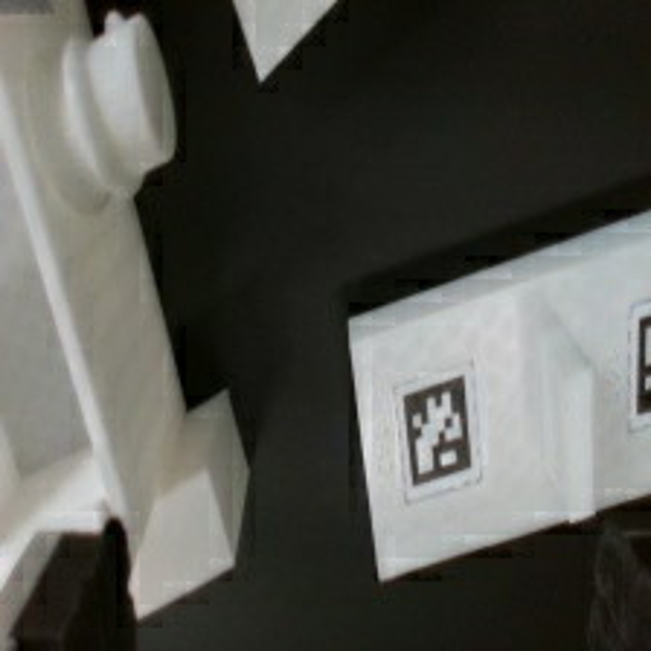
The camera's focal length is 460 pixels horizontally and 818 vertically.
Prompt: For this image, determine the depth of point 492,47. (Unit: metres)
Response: 0.140

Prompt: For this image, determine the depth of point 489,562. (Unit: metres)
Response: 0.178

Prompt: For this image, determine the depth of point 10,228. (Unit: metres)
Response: 0.148

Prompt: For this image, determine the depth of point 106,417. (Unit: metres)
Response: 0.115

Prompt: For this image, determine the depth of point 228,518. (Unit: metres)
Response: 0.142

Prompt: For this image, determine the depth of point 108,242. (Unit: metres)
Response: 0.130

